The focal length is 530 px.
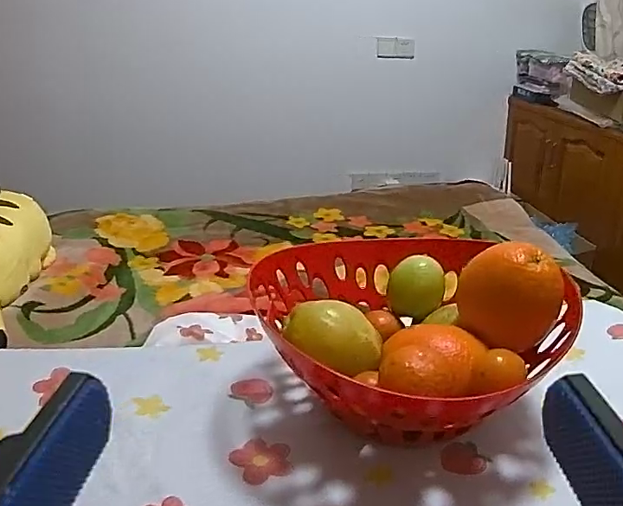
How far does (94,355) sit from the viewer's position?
0.454 meters

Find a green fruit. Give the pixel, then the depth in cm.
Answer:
(416, 285), 44.2 cm

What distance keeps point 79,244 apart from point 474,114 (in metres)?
1.871

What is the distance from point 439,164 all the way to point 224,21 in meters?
1.192

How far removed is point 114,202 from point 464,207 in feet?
4.827

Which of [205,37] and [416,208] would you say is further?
[205,37]

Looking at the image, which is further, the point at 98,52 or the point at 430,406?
the point at 98,52

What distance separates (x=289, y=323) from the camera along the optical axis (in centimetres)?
35.5

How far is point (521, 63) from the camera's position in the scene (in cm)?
226.1

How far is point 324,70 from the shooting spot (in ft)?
7.081

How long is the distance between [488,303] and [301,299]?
162 millimetres

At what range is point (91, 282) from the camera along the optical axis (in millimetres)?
1114

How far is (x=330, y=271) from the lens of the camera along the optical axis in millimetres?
476

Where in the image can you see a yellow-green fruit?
(331,336)

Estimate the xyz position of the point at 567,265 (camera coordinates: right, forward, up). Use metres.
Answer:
(0.664, 1.272, -0.040)

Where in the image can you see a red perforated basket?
(559,336)

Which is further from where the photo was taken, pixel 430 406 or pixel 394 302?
pixel 394 302

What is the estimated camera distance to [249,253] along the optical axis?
1313 millimetres

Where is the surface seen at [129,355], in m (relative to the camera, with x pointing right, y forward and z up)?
(-0.165, 0.457, -0.094)

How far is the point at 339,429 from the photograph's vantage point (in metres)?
0.386
